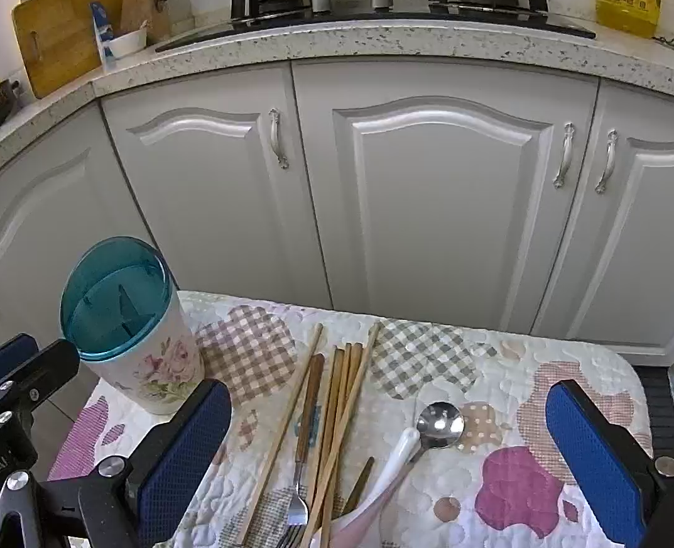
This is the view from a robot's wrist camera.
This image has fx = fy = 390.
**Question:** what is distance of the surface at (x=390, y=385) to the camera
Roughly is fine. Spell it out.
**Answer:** thirty-five centimetres

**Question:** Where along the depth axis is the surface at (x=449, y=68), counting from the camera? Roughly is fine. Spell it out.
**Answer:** forty-five centimetres

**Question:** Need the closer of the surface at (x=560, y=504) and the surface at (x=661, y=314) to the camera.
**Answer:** the surface at (x=560, y=504)

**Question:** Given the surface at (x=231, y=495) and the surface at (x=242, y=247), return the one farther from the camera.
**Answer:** the surface at (x=242, y=247)

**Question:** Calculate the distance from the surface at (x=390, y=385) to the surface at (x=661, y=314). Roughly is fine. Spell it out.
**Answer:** seventy centimetres

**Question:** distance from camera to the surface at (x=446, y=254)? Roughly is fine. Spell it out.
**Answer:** sixty-eight centimetres

